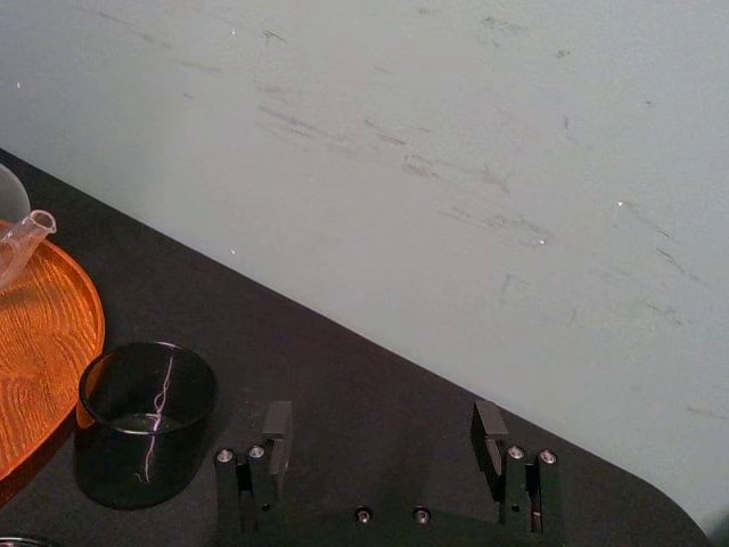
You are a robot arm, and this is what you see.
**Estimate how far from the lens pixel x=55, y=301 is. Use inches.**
~13.0 inches

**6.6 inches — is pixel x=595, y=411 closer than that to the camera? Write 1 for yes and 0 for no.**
0

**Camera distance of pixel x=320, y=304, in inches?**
~17.6 inches

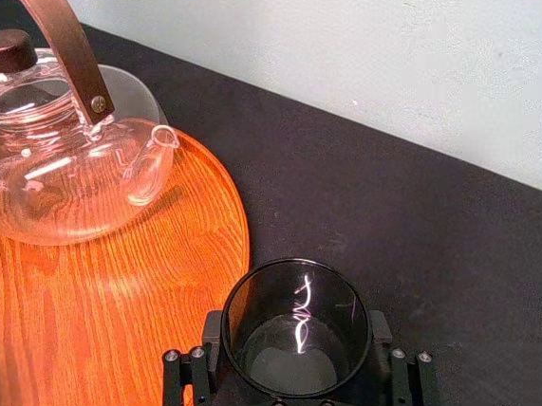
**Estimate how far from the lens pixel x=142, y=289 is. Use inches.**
~9.5 inches

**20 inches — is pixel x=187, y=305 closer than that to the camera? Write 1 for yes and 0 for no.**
1

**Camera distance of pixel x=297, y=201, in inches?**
~11.4 inches

